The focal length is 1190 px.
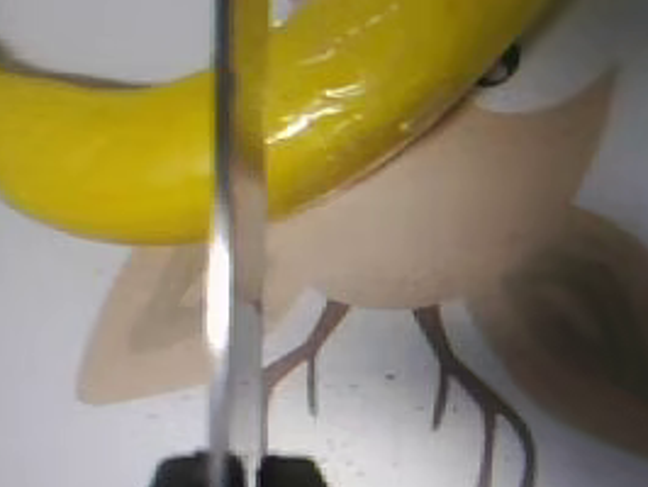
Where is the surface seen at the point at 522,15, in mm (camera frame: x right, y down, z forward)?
(39, -45, 239)

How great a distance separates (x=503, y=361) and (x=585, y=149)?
1.87 inches

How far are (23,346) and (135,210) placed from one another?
55 millimetres

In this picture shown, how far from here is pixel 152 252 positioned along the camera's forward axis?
0.275m

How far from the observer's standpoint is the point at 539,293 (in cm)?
25.6

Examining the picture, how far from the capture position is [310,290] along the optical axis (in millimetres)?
266

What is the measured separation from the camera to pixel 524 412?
0.255 m

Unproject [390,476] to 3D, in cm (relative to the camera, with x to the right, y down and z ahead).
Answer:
(1.4, 5.0, 26.0)

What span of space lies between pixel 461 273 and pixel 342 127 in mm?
45

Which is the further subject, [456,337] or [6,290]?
[6,290]

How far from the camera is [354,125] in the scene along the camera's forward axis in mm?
238

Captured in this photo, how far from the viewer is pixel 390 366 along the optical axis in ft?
0.857

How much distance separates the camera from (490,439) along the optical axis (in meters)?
0.256

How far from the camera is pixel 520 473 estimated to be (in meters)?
0.254

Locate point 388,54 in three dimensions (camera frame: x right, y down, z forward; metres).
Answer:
(0.012, -0.037, 0.235)

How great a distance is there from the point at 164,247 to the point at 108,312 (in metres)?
0.020

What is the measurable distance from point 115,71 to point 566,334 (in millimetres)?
119

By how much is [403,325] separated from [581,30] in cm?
7.3

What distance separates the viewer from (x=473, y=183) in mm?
261
